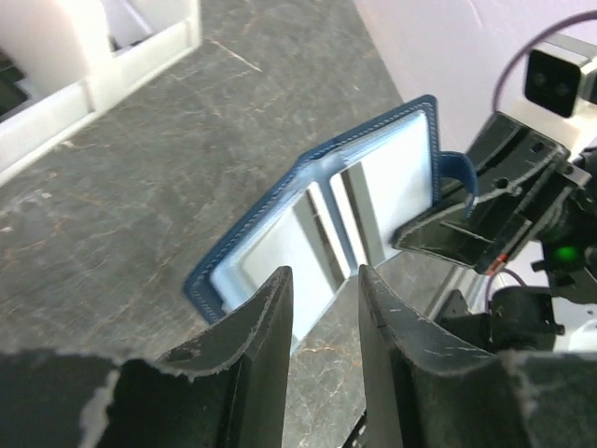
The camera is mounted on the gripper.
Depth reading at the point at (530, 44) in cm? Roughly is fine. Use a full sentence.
The camera sees the point at (530, 44) at a depth of 58 centimetres.
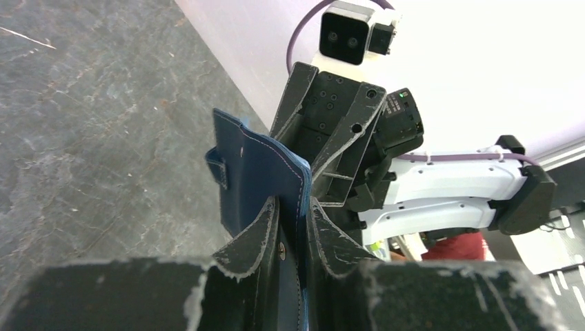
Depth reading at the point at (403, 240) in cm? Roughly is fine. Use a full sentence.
The camera sees the point at (403, 240) at a depth of 134 centimetres.
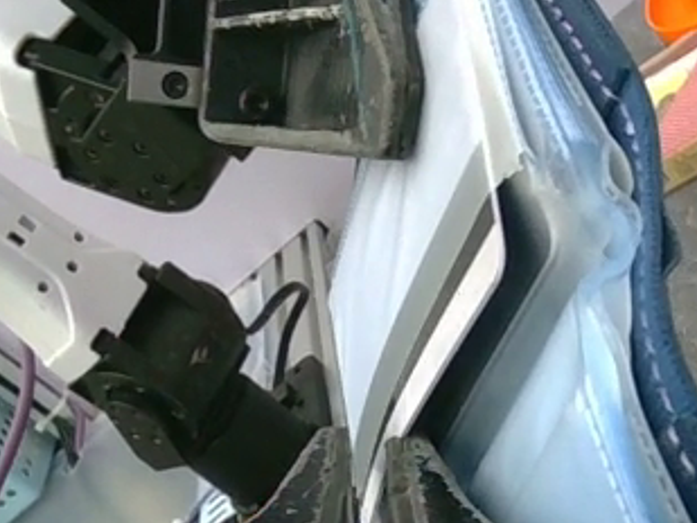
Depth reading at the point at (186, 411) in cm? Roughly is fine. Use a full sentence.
The camera sees the point at (186, 411) at a depth of 50 centimetres.
